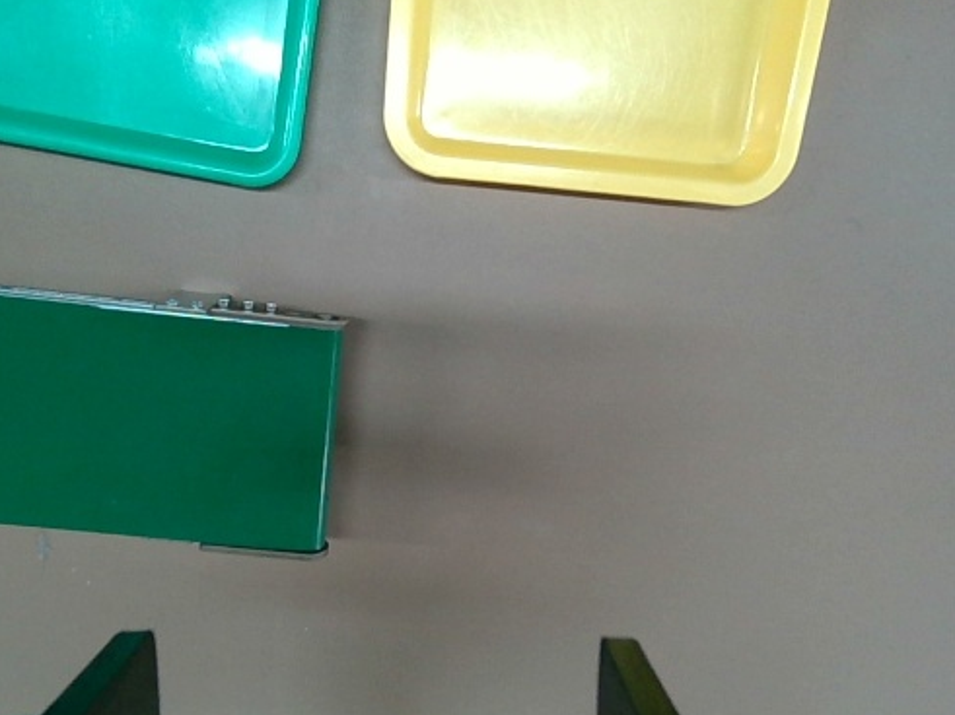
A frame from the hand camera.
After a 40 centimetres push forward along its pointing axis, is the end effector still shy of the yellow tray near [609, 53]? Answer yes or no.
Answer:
No.
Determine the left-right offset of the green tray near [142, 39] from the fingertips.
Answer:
Left: 17 centimetres.
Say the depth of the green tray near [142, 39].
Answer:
47 centimetres.
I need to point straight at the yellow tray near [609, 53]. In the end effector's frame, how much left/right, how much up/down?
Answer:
Right: 13 centimetres / up: 23 centimetres.
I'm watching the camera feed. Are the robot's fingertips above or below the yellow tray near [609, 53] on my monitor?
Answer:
Below.
